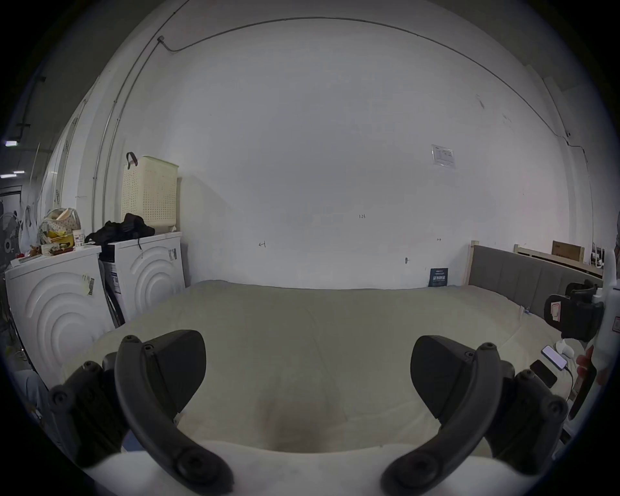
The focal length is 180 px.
So how far away from us is the point at (444, 157) in this picture? [millimetres] Just the number.
1035
So how far away from us is the point at (434, 212) in this picture? [millimetres] Just the number.
1104
So how far away from us is the point at (408, 341) in this picture? [millimetres] Just the number.
552
So how far away from us is the point at (250, 138) in this picture? [millimetres] Just the number.
1107
So how far away from us is the point at (290, 201) in this picture? [millimetres] Just the number.
1154
So how far away from us is the point at (382, 397) in this picture? [millimetres] Just the number.
334
Quick sanity check: the point at (243, 201) more than 2000 mm out from the camera?
No.
